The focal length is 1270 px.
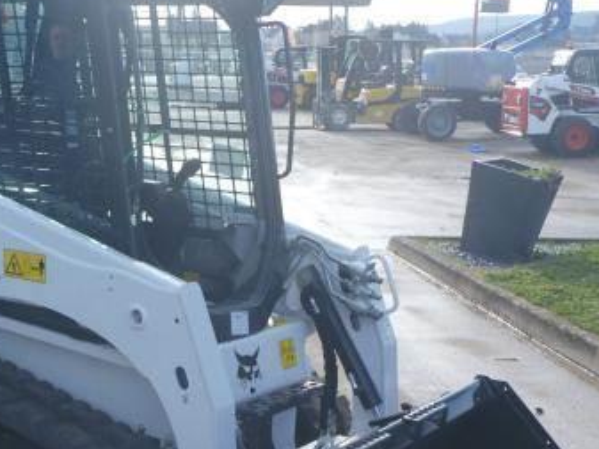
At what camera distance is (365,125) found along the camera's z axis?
1432 inches

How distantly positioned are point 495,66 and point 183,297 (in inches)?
1185

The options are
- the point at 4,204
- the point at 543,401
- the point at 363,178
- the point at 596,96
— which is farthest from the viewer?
the point at 596,96

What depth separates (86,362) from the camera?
5.06 meters

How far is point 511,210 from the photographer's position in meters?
12.7

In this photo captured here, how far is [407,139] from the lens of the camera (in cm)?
3184

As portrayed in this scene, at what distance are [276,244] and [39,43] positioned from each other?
1.34 metres

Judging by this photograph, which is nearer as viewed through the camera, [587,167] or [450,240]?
[450,240]

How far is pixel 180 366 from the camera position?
14.7ft

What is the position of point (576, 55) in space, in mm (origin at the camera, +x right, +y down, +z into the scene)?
(5793, -3528, 27686)

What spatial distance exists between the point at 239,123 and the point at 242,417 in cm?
140

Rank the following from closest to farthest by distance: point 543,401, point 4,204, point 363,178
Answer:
point 4,204 < point 543,401 < point 363,178

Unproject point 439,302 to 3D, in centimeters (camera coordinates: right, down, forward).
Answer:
(122, 69, 1119)

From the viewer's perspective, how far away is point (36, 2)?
5108 millimetres

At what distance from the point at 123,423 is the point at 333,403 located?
3.28 ft

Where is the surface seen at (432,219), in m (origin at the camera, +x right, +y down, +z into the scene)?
(1.71, -0.06, 16.71)

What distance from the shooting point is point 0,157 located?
531cm

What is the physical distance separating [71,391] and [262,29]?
1.84 m

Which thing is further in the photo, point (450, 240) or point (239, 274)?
point (450, 240)

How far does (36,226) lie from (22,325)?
50 centimetres

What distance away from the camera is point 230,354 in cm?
494

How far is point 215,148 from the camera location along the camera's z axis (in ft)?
18.3

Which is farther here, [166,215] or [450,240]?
[450,240]
